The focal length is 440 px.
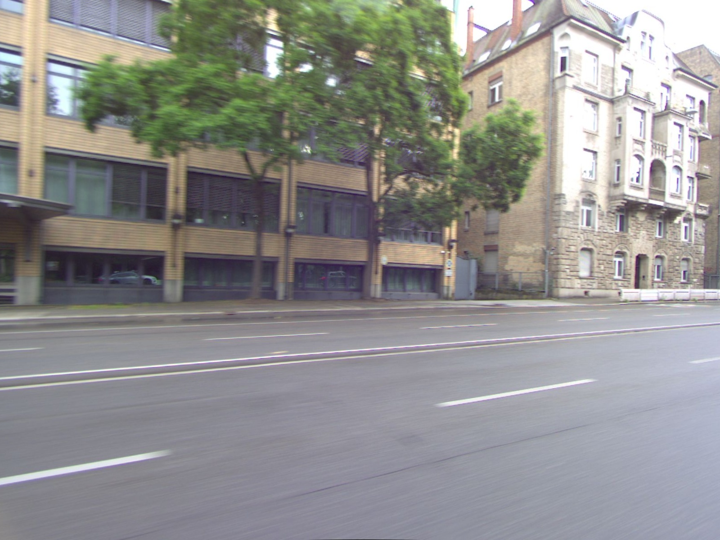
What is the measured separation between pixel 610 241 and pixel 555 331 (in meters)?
25.5

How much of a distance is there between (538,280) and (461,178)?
1457 centimetres

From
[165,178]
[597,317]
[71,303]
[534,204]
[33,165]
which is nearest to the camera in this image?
[597,317]

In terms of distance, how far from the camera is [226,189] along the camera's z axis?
958 inches

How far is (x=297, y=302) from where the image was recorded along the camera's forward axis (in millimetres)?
19172

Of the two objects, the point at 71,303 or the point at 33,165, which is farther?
the point at 33,165

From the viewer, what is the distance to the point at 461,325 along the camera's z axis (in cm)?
1255

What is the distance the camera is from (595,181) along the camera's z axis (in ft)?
104

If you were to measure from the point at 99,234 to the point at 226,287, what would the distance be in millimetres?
6382

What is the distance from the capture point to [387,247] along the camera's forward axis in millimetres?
28750

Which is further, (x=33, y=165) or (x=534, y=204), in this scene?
(x=534, y=204)

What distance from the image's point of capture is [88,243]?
68.5ft

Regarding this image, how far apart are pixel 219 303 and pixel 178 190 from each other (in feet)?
25.6

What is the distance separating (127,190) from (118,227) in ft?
6.25

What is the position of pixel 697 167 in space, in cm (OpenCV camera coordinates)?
(3274, -953, 4259)

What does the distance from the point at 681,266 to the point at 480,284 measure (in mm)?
18025

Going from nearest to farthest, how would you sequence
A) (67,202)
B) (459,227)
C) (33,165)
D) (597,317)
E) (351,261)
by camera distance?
(597,317)
(67,202)
(33,165)
(351,261)
(459,227)

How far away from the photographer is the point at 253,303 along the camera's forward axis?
18.7 m

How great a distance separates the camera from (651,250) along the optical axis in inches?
1382

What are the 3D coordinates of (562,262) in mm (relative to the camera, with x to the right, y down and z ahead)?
(13757, -471, 29898)

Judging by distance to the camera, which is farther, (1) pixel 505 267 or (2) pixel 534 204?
(1) pixel 505 267

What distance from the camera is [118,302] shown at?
1794 cm

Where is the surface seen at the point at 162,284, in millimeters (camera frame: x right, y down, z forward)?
(-9992, 727, 22586)
